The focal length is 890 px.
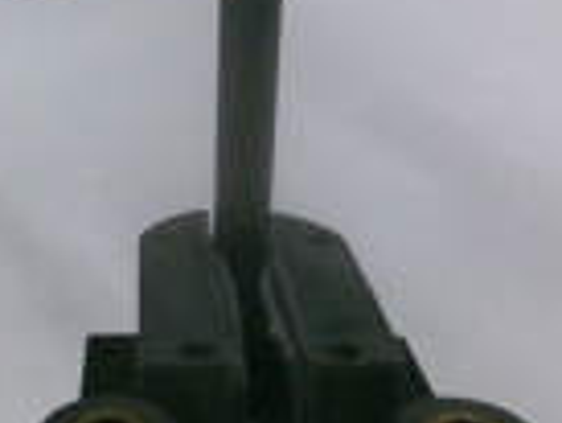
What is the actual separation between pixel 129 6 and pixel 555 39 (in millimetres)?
199

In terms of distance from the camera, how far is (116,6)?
44.5cm

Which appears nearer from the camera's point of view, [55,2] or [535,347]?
[535,347]

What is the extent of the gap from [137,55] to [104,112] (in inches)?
2.01

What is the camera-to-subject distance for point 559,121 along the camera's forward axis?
13.20 inches

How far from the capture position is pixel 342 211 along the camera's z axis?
29.9cm

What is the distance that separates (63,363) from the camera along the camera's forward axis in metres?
0.247

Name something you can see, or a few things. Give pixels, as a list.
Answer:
- thin black brush [248,51]

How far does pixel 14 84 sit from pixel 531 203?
0.222 meters

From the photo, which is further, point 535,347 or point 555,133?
point 555,133

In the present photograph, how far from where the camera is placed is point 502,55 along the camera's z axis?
377 mm

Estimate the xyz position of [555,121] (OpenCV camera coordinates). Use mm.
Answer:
(96, -32, 336)

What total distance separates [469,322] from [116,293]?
103 mm

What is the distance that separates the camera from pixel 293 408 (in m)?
0.079

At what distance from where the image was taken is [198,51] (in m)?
0.399

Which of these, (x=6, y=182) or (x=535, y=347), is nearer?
(x=535, y=347)

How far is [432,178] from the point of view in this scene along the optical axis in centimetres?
31.0

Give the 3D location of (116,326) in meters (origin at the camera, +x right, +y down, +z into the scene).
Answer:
(-0.049, 0.034, 0.259)
